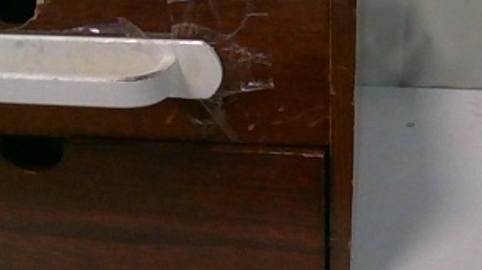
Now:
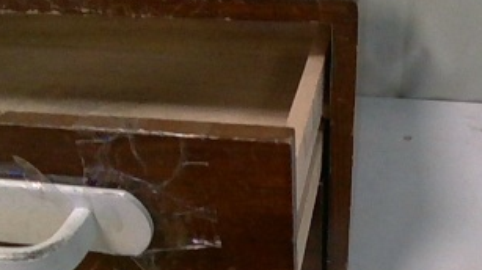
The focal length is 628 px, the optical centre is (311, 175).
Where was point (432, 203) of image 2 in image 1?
[436, 187]
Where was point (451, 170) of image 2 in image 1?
[455, 155]
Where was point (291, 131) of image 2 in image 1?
moved
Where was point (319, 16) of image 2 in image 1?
out of view
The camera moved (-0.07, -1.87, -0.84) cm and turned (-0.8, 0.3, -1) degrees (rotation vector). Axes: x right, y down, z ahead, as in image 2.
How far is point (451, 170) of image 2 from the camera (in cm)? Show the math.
Match in image 1: (455, 155)
Lens distortion: small
Without the rotation = (455, 155) rotated by (0.8, -0.3, 1) degrees = (452, 149)
Shift in y = 149 − 170 = -21 px
Pixels from centre = 149 − 175 = -26 px
Depth = (focal length × move down − pixels from centre × move ahead) ÷ shift = (628 × (-1.87) − (-26) × (-0.84)) ÷ (-21) = (-1174.36 − 21.84) ÷ (-21) = -1196.2 ÷ (-21) = 57.0 cm
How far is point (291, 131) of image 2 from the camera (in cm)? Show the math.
Match in image 1: it moved, so can't triangulate
Depth by eye ≈ 21.0 cm
